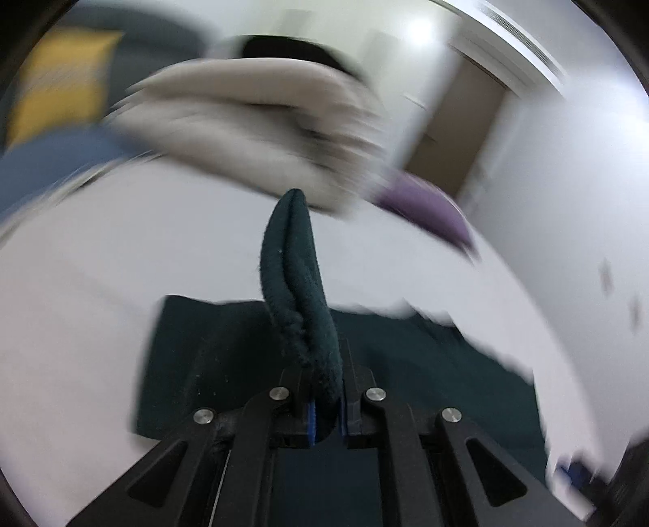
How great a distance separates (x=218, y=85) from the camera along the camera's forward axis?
1.576ft

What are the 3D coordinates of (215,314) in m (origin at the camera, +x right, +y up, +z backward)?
(-0.122, -0.041, -0.254)

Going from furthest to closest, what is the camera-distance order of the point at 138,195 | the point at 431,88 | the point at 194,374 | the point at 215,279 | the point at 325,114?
the point at 431,88 → the point at 325,114 → the point at 138,195 → the point at 215,279 → the point at 194,374

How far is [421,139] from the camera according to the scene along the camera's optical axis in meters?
2.325

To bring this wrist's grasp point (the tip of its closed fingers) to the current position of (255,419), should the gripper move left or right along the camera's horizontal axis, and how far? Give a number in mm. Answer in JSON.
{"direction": "left", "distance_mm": 21}

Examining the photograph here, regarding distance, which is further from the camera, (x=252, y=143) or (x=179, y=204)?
(x=252, y=143)

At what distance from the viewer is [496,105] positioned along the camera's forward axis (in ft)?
5.946

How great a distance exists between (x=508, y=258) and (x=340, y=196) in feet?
6.468

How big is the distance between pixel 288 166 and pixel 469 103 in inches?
110.29

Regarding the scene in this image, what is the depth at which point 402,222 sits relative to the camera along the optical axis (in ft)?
2.620

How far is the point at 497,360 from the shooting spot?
37.7 cm

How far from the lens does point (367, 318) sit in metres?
0.347

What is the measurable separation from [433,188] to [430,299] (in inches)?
23.47

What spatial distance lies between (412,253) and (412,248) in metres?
0.031

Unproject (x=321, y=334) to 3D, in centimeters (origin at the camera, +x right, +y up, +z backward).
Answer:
(-0.1, -1.7, -7.6)

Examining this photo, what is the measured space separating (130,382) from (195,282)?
0.515ft

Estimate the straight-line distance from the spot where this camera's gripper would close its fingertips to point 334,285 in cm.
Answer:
26.4

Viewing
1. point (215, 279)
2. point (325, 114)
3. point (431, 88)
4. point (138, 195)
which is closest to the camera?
point (215, 279)

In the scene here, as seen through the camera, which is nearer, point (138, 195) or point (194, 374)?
point (194, 374)

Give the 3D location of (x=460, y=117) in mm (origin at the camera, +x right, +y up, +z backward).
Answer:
(1534, 1828, -2052)

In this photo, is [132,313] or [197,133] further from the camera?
[197,133]

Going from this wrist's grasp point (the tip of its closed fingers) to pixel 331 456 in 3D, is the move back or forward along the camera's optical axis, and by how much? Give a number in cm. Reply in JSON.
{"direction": "forward", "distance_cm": 5.0}

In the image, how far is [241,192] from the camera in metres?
0.536

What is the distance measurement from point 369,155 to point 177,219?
432 mm

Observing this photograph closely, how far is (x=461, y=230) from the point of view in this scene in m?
0.789

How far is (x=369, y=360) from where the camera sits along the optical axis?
284mm

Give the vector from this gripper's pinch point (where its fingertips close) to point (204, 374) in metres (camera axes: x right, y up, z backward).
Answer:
(-0.109, -0.053, -0.063)
